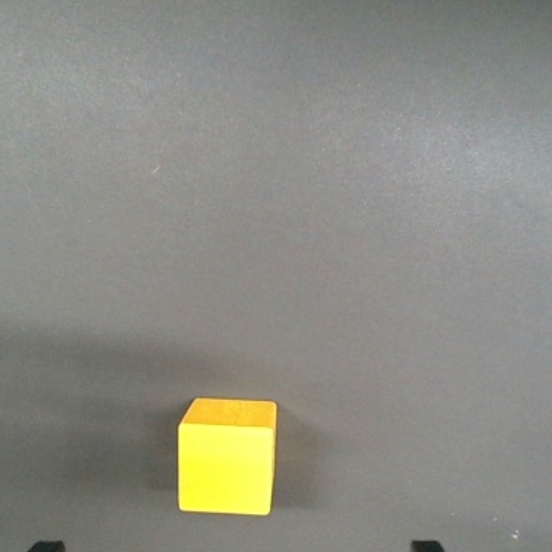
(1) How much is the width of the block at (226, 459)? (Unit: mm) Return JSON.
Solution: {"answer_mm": 52}
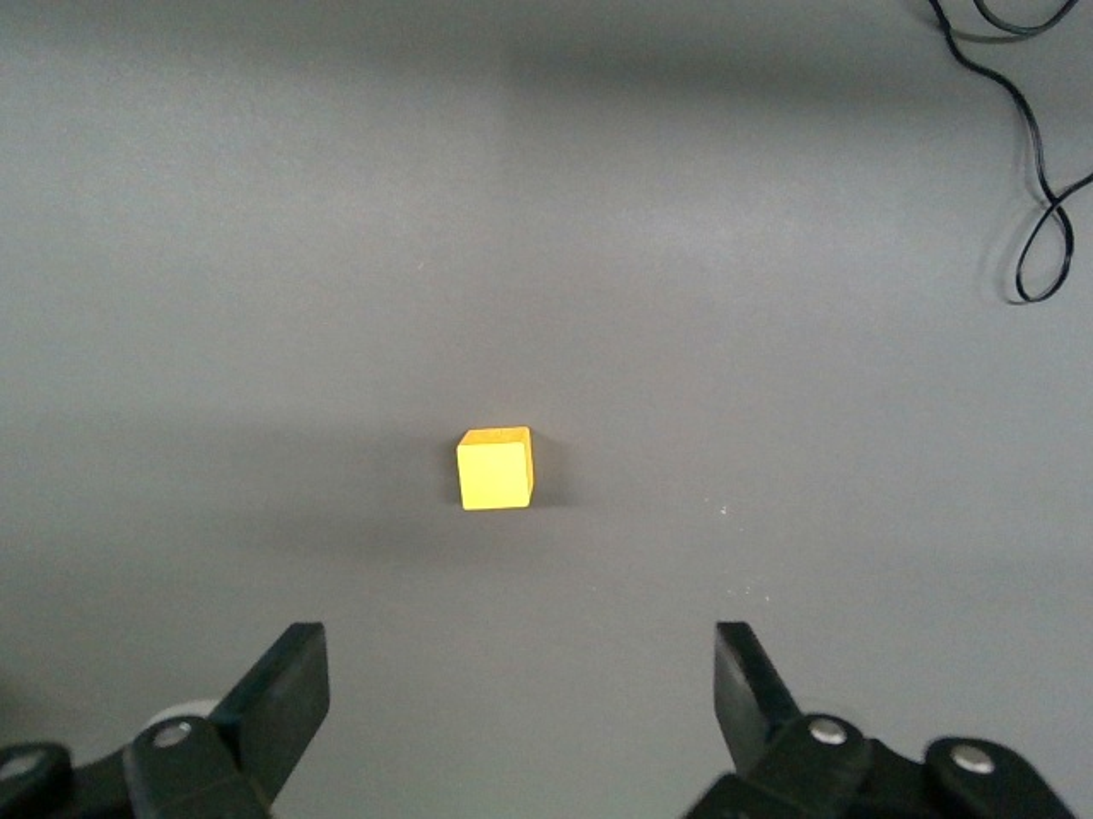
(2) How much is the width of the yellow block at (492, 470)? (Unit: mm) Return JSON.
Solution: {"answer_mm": 59}
